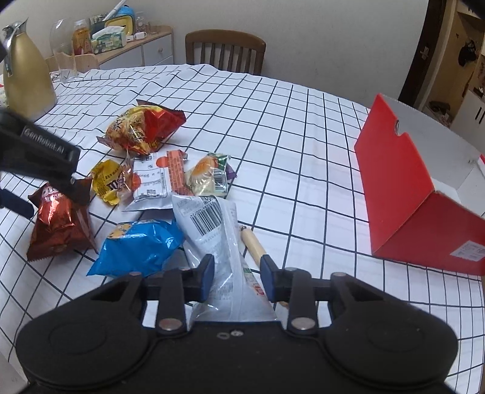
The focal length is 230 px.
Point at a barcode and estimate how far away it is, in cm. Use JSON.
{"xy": [208, 218], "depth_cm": 19.0}
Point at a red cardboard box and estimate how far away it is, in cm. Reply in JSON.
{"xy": [423, 179], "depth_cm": 14.4}
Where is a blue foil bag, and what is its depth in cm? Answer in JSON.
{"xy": [140, 246], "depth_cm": 15.9}
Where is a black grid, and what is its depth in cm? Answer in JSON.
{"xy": [288, 137], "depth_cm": 33.2}
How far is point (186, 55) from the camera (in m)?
1.00
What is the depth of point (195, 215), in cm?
18.9
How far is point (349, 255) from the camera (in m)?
0.21
